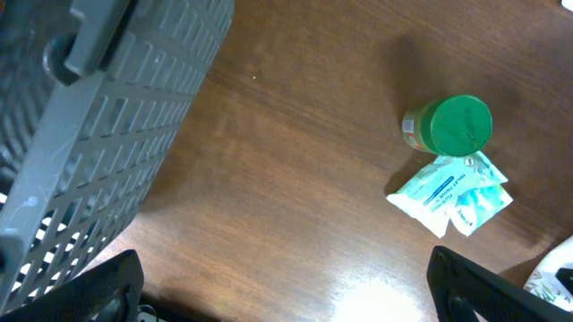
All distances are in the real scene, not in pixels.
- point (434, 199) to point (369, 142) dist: 11.1 cm
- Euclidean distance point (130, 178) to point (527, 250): 52.2 cm
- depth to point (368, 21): 37.2 cm
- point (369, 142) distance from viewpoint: 39.1 cm
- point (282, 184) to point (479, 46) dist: 31.6 cm
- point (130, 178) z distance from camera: 28.4 cm
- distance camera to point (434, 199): 37.2 cm
